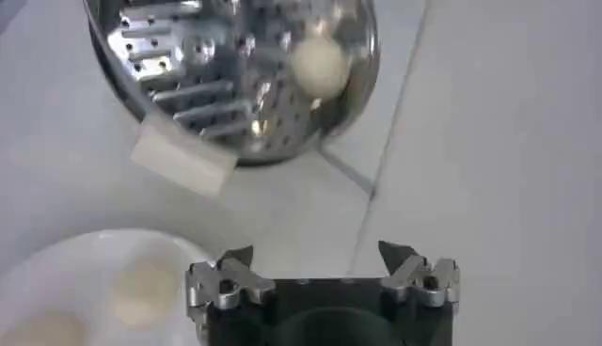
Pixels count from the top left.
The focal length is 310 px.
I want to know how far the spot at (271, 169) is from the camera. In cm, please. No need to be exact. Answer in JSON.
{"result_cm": 51}
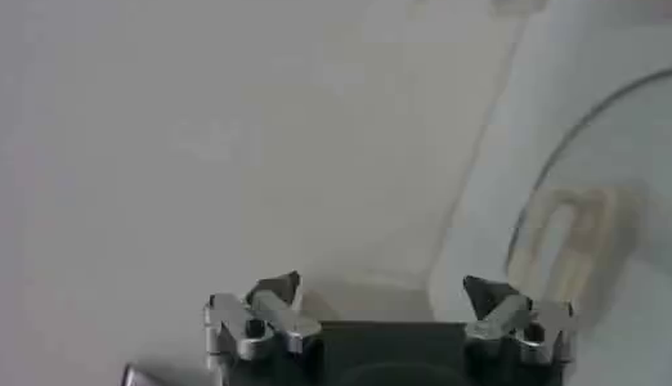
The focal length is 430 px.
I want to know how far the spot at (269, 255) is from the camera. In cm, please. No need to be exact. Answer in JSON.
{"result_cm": 69}
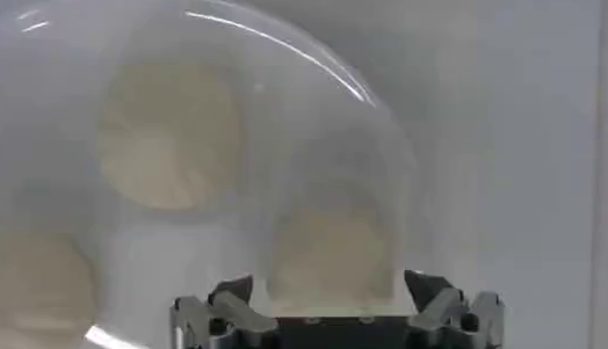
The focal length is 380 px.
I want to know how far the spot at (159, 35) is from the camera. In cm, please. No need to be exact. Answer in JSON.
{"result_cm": 21}
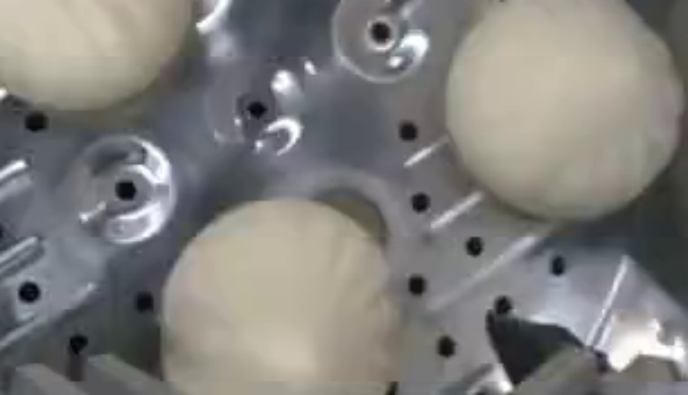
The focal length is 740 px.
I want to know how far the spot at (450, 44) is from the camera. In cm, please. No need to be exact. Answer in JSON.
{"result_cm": 25}
